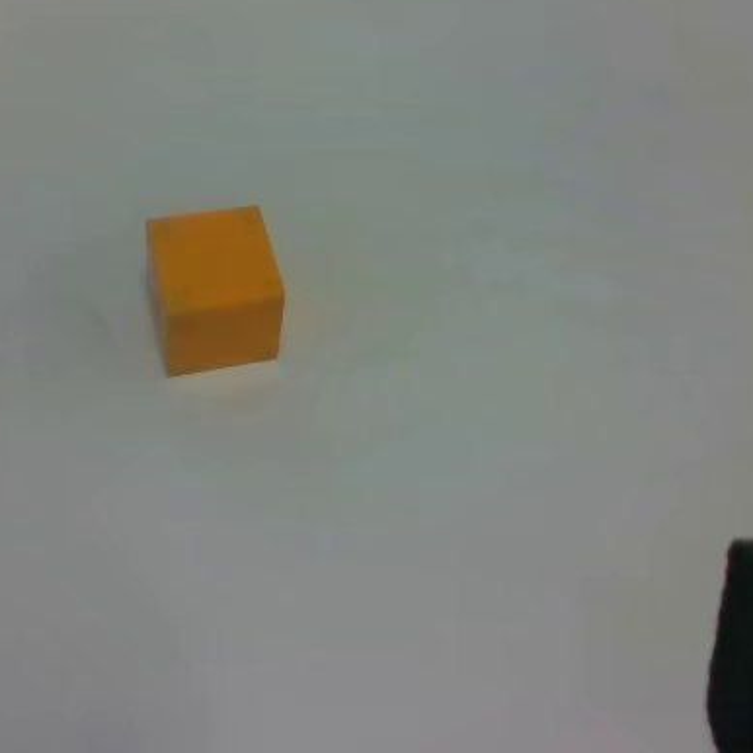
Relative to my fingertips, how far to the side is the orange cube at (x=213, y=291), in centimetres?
3.2 cm left
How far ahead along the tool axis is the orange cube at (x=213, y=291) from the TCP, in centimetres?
24.9 cm
